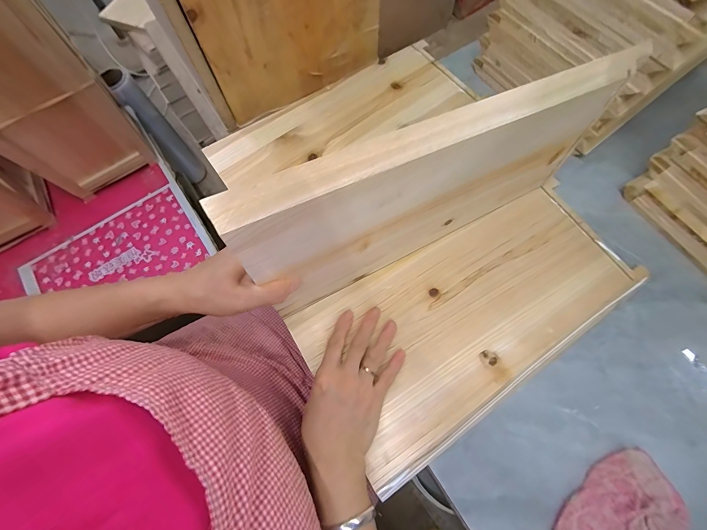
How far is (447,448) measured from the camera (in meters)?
0.383

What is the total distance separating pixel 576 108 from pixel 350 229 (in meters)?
0.263

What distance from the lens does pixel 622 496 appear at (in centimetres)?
35.5

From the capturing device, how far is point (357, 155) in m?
0.250

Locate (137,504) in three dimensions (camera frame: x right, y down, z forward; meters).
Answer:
(-0.114, 0.126, 0.172)

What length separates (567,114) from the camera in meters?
0.333

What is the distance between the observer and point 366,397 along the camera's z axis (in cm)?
36.9

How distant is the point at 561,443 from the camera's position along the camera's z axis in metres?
0.382

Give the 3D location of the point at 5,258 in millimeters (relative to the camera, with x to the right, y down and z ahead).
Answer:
(-847, -15, 792)

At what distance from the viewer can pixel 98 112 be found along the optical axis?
68.3 centimetres

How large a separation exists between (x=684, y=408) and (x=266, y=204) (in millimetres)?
538

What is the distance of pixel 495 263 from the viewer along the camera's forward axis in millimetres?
447

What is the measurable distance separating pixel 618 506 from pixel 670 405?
14.3cm

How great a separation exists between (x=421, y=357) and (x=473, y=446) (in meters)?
0.117

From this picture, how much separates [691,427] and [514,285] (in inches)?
9.93

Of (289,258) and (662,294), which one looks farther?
(662,294)

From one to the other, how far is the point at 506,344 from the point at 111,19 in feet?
3.592

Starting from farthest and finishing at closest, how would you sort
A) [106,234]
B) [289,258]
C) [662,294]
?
1. [106,234]
2. [662,294]
3. [289,258]

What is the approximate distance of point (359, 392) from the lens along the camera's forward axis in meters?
0.368

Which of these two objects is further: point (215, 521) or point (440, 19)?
point (440, 19)

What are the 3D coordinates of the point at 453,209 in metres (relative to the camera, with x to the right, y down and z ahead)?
(0.123, -0.069, 0.402)

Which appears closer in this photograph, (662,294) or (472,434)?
(472,434)

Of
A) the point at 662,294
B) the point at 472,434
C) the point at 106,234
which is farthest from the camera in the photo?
the point at 106,234
